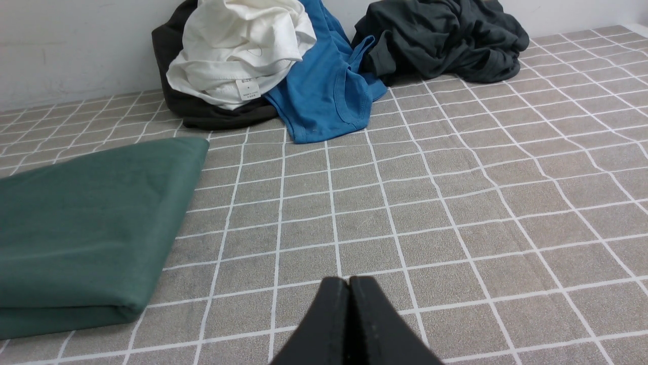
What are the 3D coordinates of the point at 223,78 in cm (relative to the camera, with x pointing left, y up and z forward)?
(14.0, 14.3, 58.7)

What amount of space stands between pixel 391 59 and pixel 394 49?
14 mm

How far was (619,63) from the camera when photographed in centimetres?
62.1

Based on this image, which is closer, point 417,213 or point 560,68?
point 417,213

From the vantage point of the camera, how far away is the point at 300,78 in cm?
60.6

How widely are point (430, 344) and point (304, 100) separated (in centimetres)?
37.8

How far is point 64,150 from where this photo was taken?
619mm

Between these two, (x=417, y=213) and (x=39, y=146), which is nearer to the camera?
(x=417, y=213)

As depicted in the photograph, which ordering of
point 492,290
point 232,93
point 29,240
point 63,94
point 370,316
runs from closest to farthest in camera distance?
point 370,316, point 492,290, point 29,240, point 232,93, point 63,94

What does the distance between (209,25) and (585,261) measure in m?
0.508

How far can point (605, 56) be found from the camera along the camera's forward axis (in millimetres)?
646

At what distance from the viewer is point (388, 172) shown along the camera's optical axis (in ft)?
1.521

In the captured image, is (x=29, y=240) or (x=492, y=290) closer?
(x=492, y=290)

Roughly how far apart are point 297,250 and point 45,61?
641 millimetres

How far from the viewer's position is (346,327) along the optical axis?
93mm

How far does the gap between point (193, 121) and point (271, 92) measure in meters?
0.112

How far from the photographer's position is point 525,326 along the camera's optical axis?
0.288 metres

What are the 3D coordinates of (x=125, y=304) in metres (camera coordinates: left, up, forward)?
(0.145, -0.079, 0.321)

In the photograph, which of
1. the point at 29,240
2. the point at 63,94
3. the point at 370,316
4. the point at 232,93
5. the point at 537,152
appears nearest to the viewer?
the point at 370,316

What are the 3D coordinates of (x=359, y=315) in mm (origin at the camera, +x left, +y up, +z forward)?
(-5, -25, 93)

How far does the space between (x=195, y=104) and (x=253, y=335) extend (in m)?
0.395

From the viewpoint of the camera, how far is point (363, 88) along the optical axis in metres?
0.584

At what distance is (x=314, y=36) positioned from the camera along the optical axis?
0.617 m
